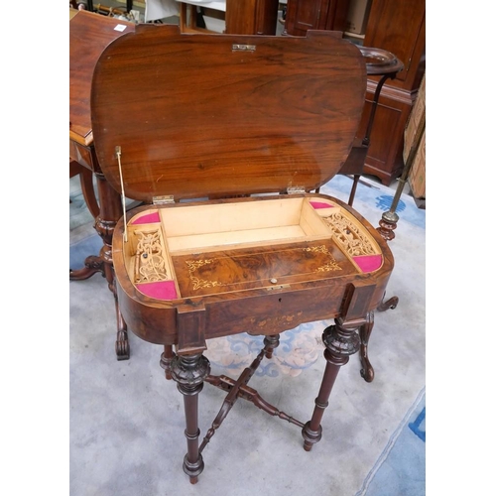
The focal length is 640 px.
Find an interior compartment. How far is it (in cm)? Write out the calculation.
Position in the image: (238, 244)
Endpoints: (125, 256), (365, 232)
Span in the image = √((365 - 125)² + (256 - 232)²) = 241 px
Physical span ≈ 59.1 cm
Depth = focal length × physical span / span in the image = 640 × 59.1 / 241 = 156.9 cm
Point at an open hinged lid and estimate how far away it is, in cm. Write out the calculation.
Position in the image: (224, 112)
Endpoints: (91, 118), (363, 102)
Span in the image = √((363 - 91)² + (118 - 102)²) = 272 px
Physical span ≈ 63.3 cm
Depth = focal length × physical span / span in the image = 640 × 63.3 / 272 = 148.9 cm
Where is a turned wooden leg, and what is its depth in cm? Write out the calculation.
Position in the image: (335, 359)
Endpoints: (306, 450), (347, 322)
Span in the image = √((347 - 306)² + (450 - 322)²) = 134 px
Physical span ≈ 32.2 cm
Depth = focal length × physical span / span in the image = 640 × 32.2 / 134 = 153.8 cm
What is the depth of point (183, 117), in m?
1.47
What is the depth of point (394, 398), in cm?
195.9
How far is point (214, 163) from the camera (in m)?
1.56
